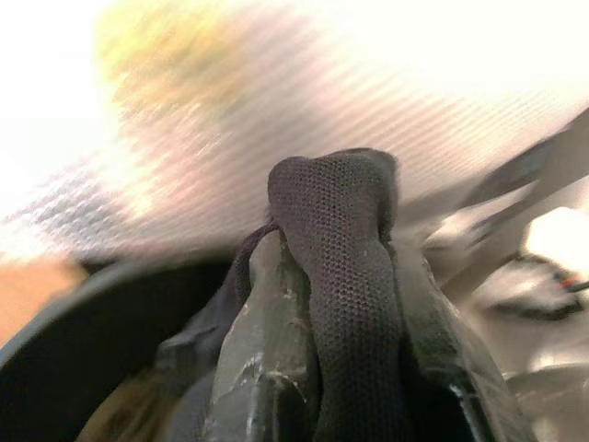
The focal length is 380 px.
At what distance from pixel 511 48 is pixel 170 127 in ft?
0.593

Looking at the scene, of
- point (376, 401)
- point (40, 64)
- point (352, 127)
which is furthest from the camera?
point (352, 127)

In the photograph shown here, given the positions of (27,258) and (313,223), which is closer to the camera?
(313,223)

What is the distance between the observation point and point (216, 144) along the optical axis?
0.597 feet

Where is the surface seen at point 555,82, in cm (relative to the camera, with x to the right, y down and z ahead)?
(16.2, -8.7, 23.5)

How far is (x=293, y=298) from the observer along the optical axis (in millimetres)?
68

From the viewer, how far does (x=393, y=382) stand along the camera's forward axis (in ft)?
0.193

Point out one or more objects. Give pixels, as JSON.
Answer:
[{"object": "dark mesh garment", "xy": [344, 239]}]

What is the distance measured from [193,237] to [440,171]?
0.177 m

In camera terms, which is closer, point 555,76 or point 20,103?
point 20,103

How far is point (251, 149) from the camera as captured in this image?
19.1cm

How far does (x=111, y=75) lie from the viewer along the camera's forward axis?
0.143 meters

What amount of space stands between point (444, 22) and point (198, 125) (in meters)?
0.124

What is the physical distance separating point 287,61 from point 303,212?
10.9cm

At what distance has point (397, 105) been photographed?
20.2 cm

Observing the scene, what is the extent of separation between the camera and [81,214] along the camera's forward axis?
0.201m

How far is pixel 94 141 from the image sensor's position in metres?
0.165

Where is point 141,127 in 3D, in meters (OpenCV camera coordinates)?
(-0.069, -0.041, 0.164)
